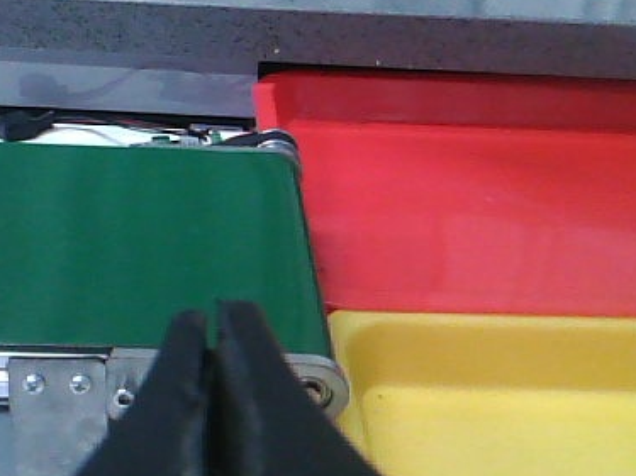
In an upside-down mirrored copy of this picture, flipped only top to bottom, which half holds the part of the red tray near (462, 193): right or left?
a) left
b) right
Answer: b
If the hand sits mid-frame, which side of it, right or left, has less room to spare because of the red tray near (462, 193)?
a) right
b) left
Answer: a
